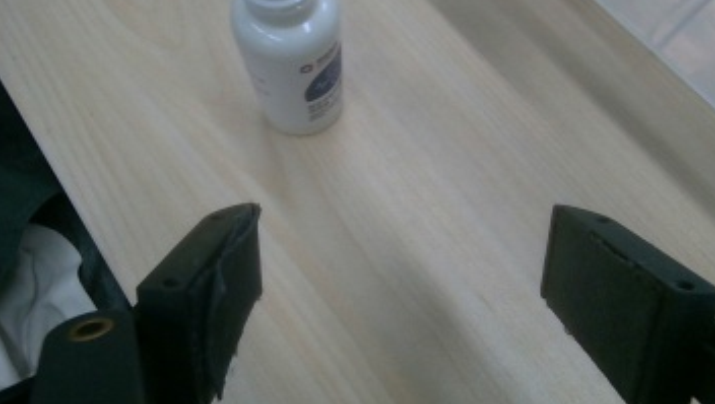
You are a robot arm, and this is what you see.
From where the picture was taken, the point at [374, 33] is about 178 millimetres away.
Out of the point at [137, 195] and the point at [236, 228], closest to the camera is the point at [236, 228].
The point at [208, 143] lies at roughly 164 millimetres from the camera.
The camera is separated from the point at [612, 346] by 77 millimetres.
The depth at the point at [252, 193] is 159 millimetres.
From where the picture was taken, the point at [159, 202] is about 157 millimetres away.
The point at [612, 346] lies at a distance from the point at [208, 143] of about 141 millimetres.
Measured point to point, the point at [252, 193] and the point at [236, 228] are 73 millimetres apart.
